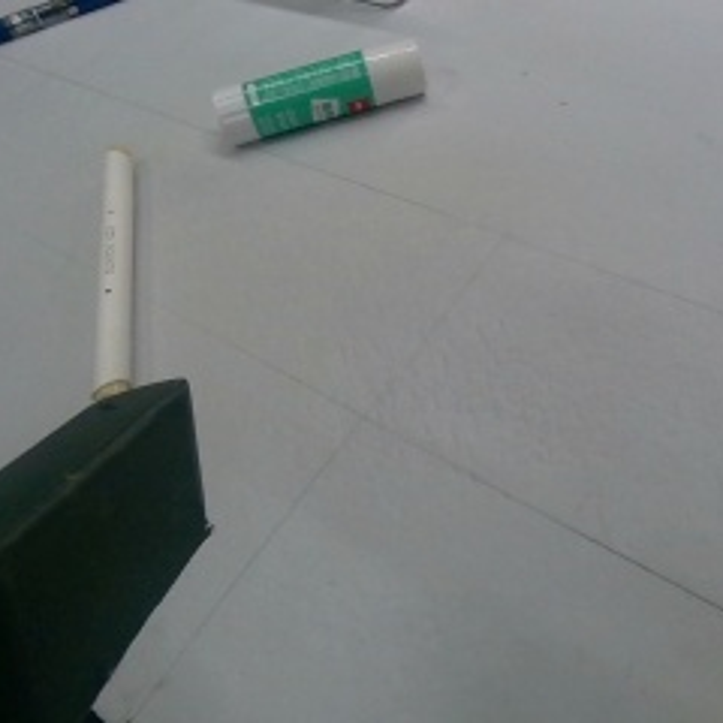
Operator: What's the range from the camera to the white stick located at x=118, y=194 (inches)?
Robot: 11.2
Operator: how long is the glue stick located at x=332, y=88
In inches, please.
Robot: 3.8
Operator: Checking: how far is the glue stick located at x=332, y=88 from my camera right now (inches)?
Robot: 11.6
